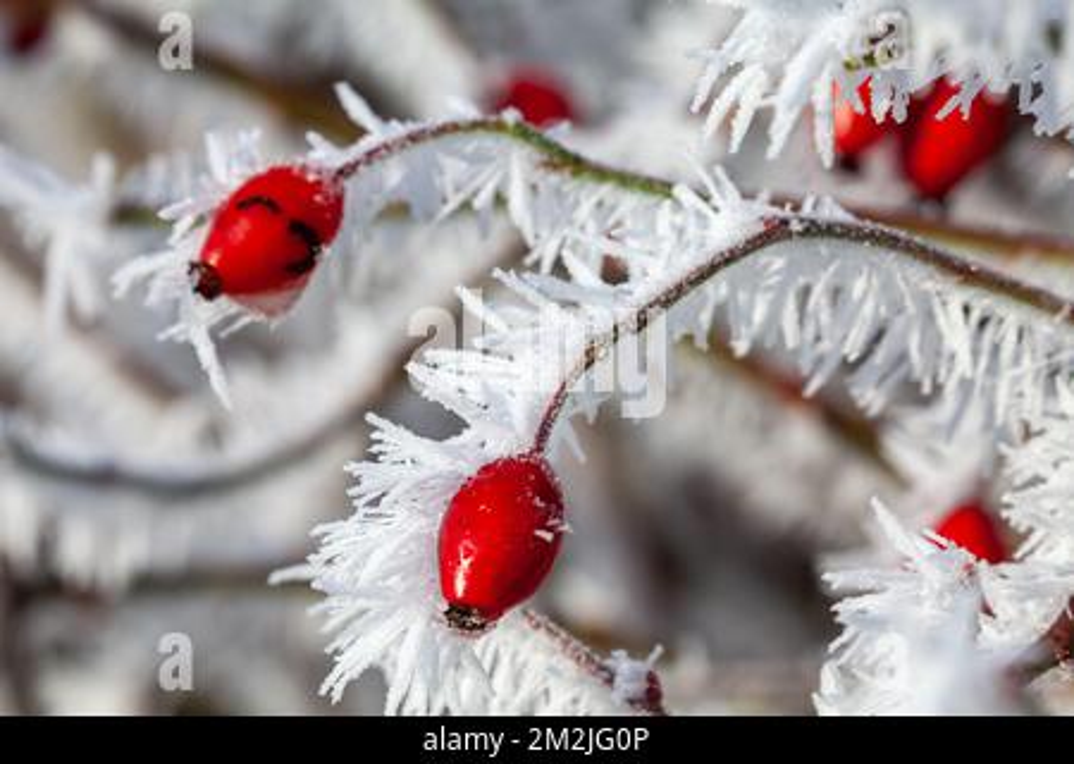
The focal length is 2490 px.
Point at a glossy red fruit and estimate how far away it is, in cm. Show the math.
Pixel: (500, 540)
Opposite edges: (459, 629), (535, 457)
Apparent size = sqrt((535 - 459)**2 + (629 - 457)**2) = 188 px
Physical size ~ 1.8 cm
Distance = focal length * physical size / apparent size = 2490 * 1.8 / 188 = 23.8 cm
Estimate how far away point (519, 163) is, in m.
0.279
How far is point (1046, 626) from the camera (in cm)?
24.3
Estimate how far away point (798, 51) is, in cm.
24.8
